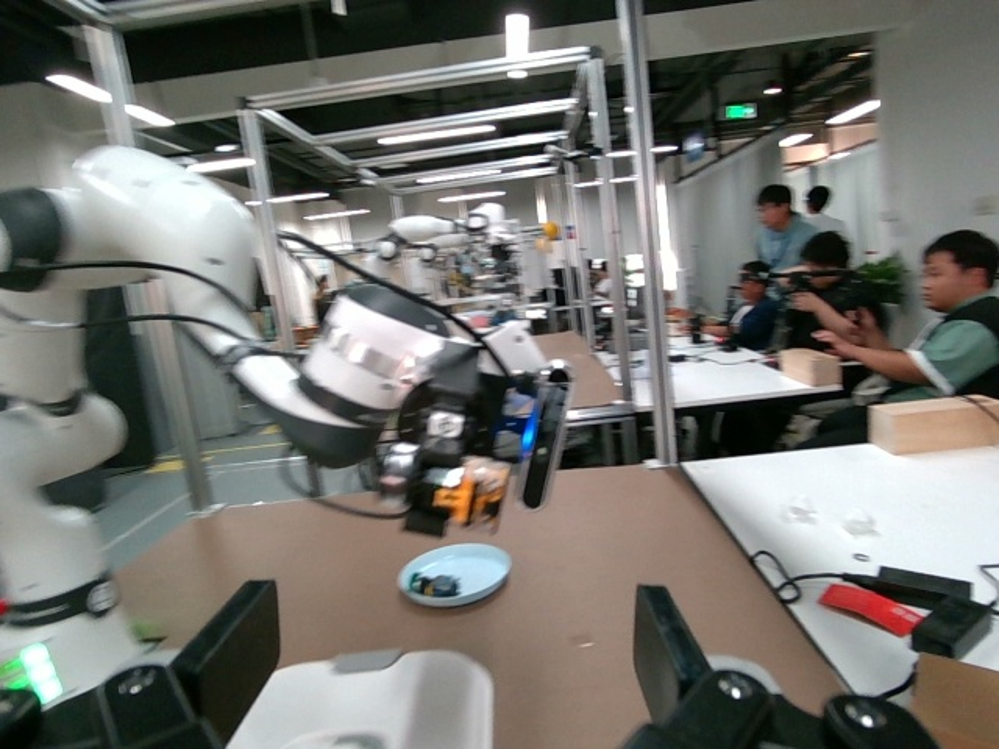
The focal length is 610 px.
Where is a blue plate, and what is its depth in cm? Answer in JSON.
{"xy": [455, 575], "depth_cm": 101.2}
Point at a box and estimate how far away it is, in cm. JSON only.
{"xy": [364, 696], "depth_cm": 52.5}
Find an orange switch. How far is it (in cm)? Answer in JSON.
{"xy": [464, 492], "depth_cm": 45.8}
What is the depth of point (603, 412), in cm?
207.7
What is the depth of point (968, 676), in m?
0.59
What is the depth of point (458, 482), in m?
0.46
